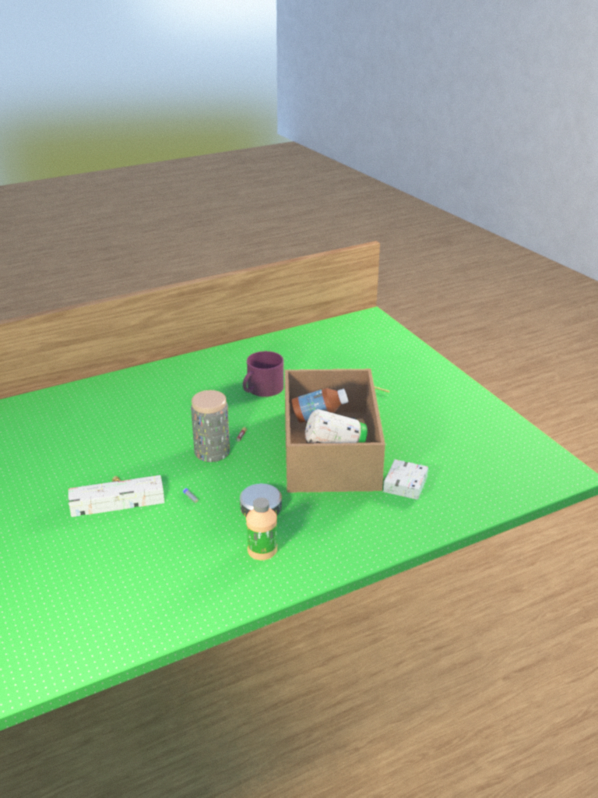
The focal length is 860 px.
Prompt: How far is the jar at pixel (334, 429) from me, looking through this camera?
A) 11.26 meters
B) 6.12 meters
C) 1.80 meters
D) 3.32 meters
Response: C) 1.80 meters

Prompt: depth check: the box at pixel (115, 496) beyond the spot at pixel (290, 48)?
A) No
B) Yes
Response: A) No

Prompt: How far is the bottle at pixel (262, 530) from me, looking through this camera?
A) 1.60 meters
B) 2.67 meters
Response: A) 1.60 meters

